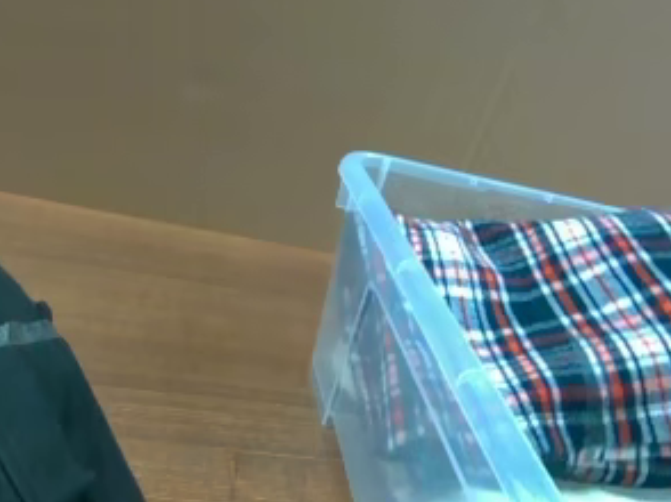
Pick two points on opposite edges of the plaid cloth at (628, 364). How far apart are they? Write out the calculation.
Real size ≈ 13.7 cm
Edge pixels: (624, 213), (632, 484)
Size in pixels = √((632 − 624)² + (484 − 213)²) = 271 px
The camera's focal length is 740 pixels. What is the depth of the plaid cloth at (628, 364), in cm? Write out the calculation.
Distance from the camera = focal length × real size / size in pixels = 740 × 13.7 / 271 = 37.4 cm
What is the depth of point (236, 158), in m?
0.593
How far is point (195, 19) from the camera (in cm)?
53.5
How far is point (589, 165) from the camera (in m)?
0.619
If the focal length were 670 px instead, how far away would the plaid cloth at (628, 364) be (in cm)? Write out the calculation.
Distance from the camera = focal length × real size / size in pixels = 670 × 13.7 / 271 = 33.9 cm
